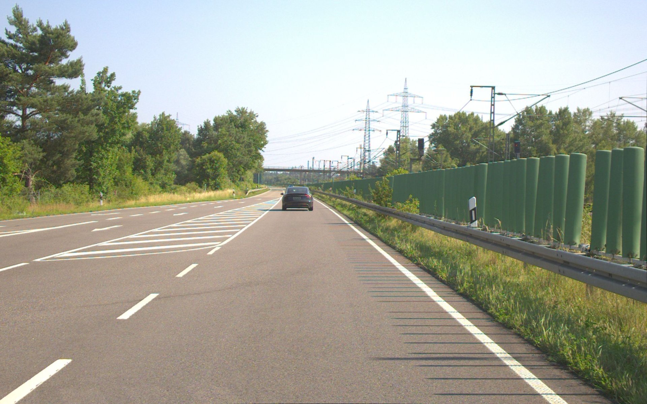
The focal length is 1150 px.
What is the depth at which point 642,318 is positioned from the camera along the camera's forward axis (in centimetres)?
1169

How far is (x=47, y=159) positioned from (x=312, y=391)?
64253 millimetres

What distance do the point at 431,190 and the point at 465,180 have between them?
724 centimetres

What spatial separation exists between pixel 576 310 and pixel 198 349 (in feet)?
16.1

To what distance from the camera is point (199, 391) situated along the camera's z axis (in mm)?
8570

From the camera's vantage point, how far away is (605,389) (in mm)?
8711

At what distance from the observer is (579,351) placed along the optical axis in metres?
9.78

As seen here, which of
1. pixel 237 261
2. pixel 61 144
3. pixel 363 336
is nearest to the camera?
pixel 363 336

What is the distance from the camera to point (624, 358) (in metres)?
9.36

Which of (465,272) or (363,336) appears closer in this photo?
(363,336)

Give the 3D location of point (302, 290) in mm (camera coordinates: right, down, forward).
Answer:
(-274, 1326, 16742)

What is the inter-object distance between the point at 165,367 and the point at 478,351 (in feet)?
9.64

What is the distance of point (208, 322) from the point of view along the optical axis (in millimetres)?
12761

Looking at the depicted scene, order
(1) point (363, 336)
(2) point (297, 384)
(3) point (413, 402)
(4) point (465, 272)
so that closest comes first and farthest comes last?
(3) point (413, 402)
(2) point (297, 384)
(1) point (363, 336)
(4) point (465, 272)

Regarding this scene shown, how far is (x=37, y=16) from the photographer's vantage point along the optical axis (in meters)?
70.3

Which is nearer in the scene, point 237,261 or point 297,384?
point 297,384

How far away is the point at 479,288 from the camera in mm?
15906

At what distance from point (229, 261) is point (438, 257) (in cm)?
405

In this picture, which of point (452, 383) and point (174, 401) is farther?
point (452, 383)

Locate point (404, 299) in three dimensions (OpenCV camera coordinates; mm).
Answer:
(1118, 1351, 15491)

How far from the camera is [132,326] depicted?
12.3 m

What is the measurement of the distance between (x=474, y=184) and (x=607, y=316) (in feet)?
39.9

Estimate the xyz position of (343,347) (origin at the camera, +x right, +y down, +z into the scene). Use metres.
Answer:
(0.21, 1.40, 10.87)
